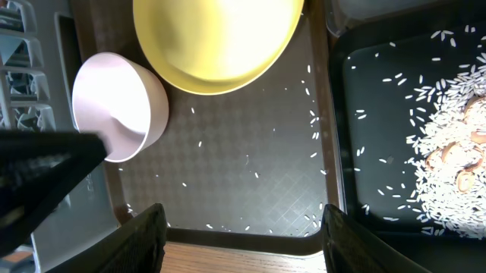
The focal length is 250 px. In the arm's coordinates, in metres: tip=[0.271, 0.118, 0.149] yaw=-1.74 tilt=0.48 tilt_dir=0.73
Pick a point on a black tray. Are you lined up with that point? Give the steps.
Black tray: pixel (378, 132)
Going straight down, the gripper lands at: (303, 152)
Gap right in the picture: about 0.063 m
Gap up in the picture: about 0.022 m
Picture right, in the arm's axes = (cos(yaw), sin(yaw)) = (cos(-1.74), sin(-1.74)) = (-0.168, -0.986)
Picture up, in the arm's axes = (-sin(yaw), cos(yaw)) = (0.986, -0.168)
Move = gap right * picture right + gap up * picture up = 0.063 * (-0.168, -0.986) + 0.022 * (0.986, -0.168) = (0.011, -0.066) m
Goal = tip + move = (0.271, 0.118) + (0.011, -0.066) = (0.282, 0.052) m
Distance to move = sqrt(0.011^2 + (-0.066)^2) = 0.067 m
Lined up (within 0.02 m)? 0.067 >= 0.02, so no
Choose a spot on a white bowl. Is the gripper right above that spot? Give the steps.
White bowl: pixel (120, 103)
Going straight down, the gripper lands at: (303, 152)
Gap right in the picture: about -0.230 m
Gap up in the picture: about 0.045 m
Picture right, in the arm's axes = (cos(yaw), sin(yaw)) = (cos(-1.74), sin(-1.74)) = (-0.168, -0.986)
Picture up, in the arm's axes = (-sin(yaw), cos(yaw)) = (0.986, -0.168)
Move = gap right * picture right + gap up * picture up = -0.230 * (-0.168, -0.986) + 0.045 * (0.986, -0.168) = (0.083, 0.219) m
Goal = tip + move = (0.271, 0.118) + (0.083, 0.219) = (0.354, 0.337) m
Distance to move = sqrt(0.083^2 + 0.219^2) = 0.234 m
Lined up (within 0.02 m)? 0.234 >= 0.02, so no
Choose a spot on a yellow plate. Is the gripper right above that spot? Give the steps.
Yellow plate: pixel (215, 41)
Going straight down, the gripper lands at: (303, 152)
Gap right in the picture: about -0.093 m
Gap up in the picture: about 0.110 m
Picture right, in the arm's axes = (cos(yaw), sin(yaw)) = (cos(-1.74), sin(-1.74)) = (-0.168, -0.986)
Picture up, in the arm's axes = (-sin(yaw), cos(yaw)) = (0.986, -0.168)
Move = gap right * picture right + gap up * picture up = -0.093 * (-0.168, -0.986) + 0.110 * (0.986, -0.168) = (0.124, 0.073) m
Goal = tip + move = (0.271, 0.118) + (0.124, 0.073) = (0.395, 0.191) m
Distance to move = sqrt(0.124^2 + 0.073^2) = 0.144 m
Lined up (within 0.02 m)? 0.144 >= 0.02, so no
